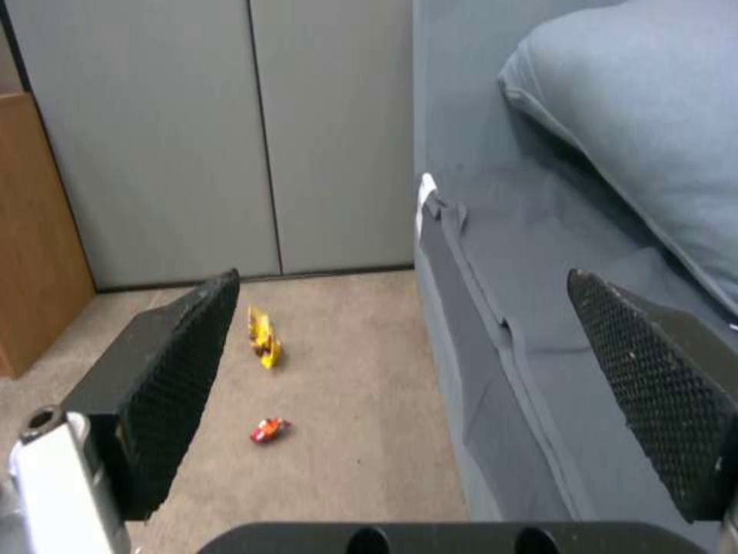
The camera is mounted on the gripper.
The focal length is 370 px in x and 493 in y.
1. what is distance of the spot at (334, 319) to the camera
In m, please. A rough figure will do. Digits only.
1.01
2. The spot at (473, 135) vs the spot at (354, 308): is the first one farther from the camera? True or false?
False.
3. Tell which is farther away: the spot at (707, 38) or the spot at (450, 29).
spot at (450, 29)
4. what depth is the spot at (214, 307) at
In m, please. A rough figure will do. Digits only.
0.10
5. Camera-to-spot at (465, 328) range in m? A rough figure will do. Digits only.
0.42
